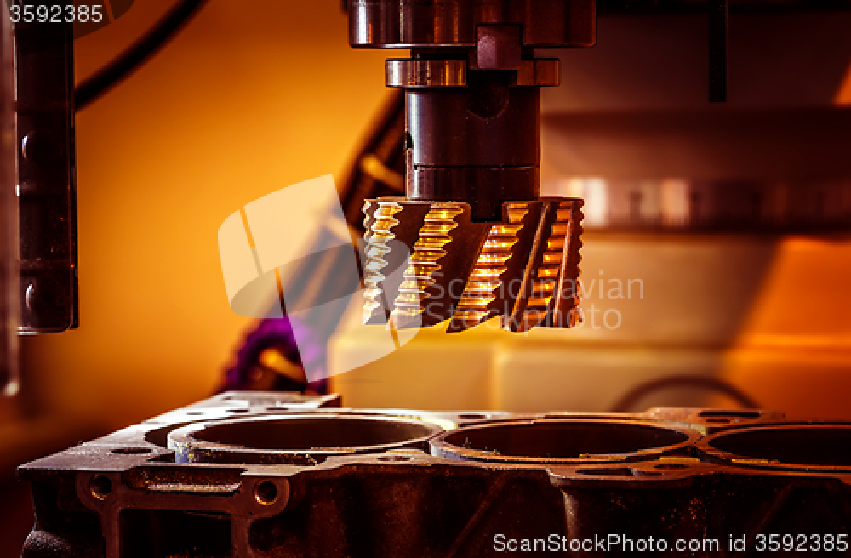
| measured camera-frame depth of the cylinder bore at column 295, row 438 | 55.0 centimetres |
